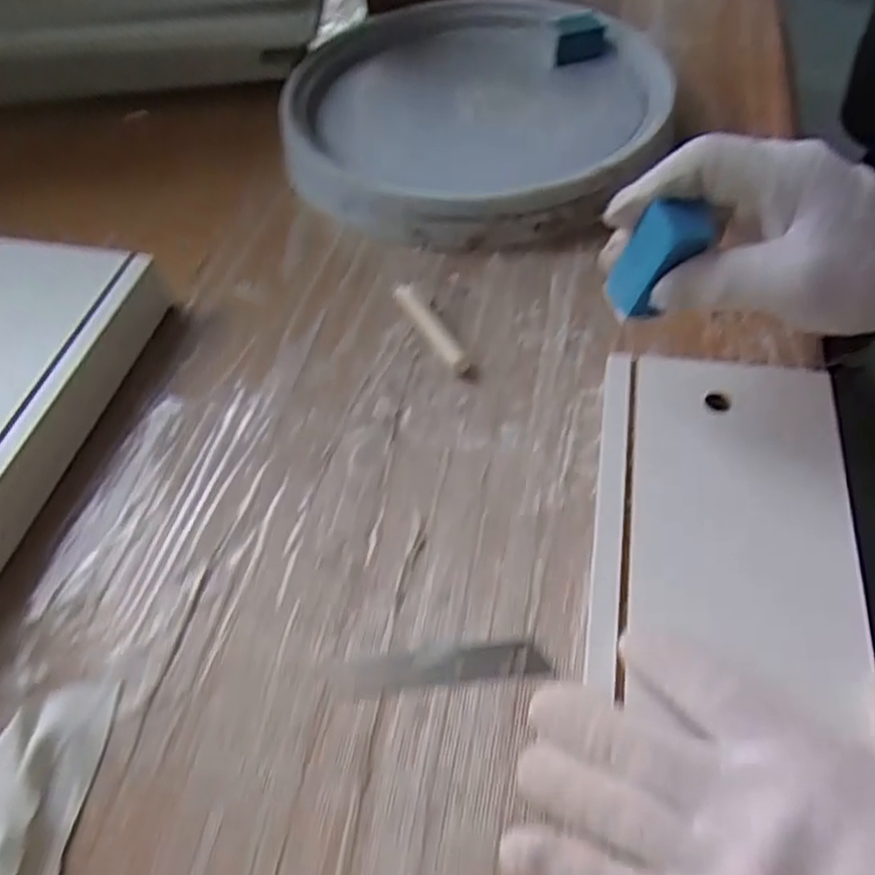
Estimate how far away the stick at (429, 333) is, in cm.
47.4
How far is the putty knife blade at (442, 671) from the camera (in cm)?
35.2
